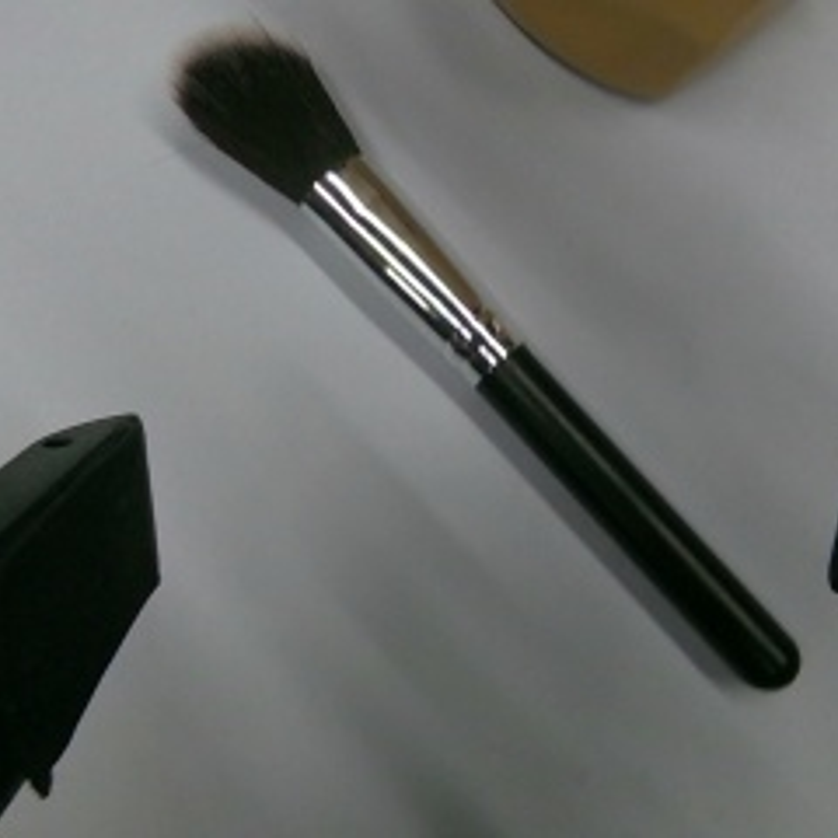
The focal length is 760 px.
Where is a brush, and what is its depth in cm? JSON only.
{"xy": [253, 96], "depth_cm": 13.0}
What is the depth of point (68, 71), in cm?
14.8
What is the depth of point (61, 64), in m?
0.148
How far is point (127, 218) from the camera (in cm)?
14.5
